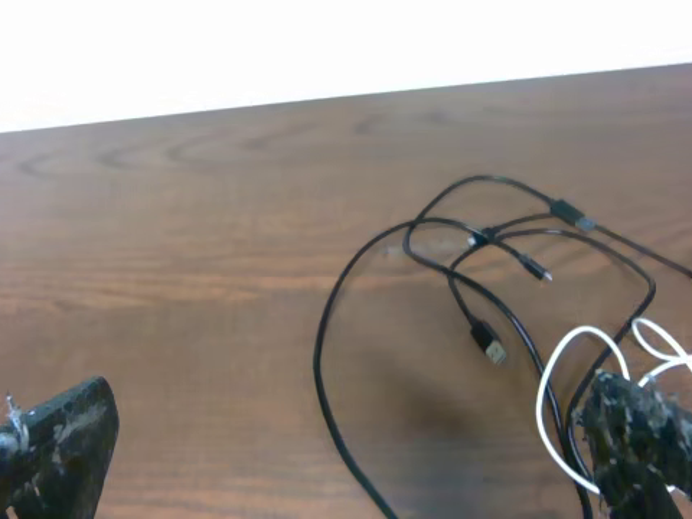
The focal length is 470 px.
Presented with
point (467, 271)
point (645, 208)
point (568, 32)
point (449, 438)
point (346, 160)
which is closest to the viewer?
point (449, 438)

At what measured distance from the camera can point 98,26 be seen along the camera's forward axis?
0.557 m

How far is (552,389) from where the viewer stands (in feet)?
1.070

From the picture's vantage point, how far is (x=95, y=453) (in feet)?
0.283

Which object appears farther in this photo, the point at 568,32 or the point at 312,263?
the point at 568,32

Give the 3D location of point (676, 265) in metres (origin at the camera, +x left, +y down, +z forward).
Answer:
(-0.271, 0.005, 0.383)

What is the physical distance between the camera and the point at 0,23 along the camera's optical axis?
21.82 inches

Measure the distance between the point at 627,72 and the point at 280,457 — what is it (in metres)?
0.620

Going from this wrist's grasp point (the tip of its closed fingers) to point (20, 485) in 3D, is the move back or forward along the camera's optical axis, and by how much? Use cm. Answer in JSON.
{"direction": "back", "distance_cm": 2.7}

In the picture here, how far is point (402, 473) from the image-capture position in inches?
11.80

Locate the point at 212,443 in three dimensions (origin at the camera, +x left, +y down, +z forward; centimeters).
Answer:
(9.3, 12.9, 32.6)

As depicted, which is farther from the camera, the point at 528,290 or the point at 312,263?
the point at 312,263

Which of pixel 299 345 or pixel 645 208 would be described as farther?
pixel 645 208

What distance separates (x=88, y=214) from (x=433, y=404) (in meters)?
0.424

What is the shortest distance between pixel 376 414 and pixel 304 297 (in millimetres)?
122

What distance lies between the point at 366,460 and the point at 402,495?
0.101 ft

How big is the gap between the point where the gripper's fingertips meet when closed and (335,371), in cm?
26.4

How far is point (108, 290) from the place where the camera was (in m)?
0.434

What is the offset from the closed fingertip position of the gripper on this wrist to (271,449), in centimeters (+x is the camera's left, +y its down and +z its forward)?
(4.9, 9.5, 22.4)

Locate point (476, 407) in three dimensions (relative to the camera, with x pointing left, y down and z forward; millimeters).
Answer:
(-90, 102, 324)

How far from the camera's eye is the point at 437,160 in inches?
20.21

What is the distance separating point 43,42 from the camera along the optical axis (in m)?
0.571

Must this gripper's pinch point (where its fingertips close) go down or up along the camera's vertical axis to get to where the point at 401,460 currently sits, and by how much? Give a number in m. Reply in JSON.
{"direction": "down", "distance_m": 0.097}

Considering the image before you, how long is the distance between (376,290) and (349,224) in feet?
0.286

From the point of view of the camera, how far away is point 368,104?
0.609 metres

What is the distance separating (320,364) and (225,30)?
1.412 ft

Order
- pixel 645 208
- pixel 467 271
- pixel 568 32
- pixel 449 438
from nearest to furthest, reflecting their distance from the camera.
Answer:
pixel 449 438 → pixel 467 271 → pixel 645 208 → pixel 568 32
